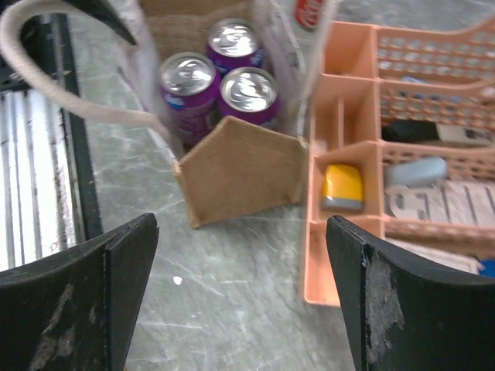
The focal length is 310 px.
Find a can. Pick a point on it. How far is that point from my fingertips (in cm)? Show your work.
Where the fingertips would meet: at (247, 217), depth: about 14.9 cm
Can: at (189, 76), depth: about 30.5 cm
Forward = object depth - fingertip depth = 30.5 - 14.9 = 15.6 cm
Right of the fingertips: about -6.1 cm
Down from the fingertips: about -12.4 cm
Straight-line distance = sqrt(forward^2 + right^2 + down^2) = sqrt(15.6^2 + (-6.1)^2 + (-12.4)^2) = 20.8 cm
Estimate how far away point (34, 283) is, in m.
0.06
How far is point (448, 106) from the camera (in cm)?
37.1
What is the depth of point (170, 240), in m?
0.36
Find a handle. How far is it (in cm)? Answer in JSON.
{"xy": [16, 15], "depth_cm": 20.3}
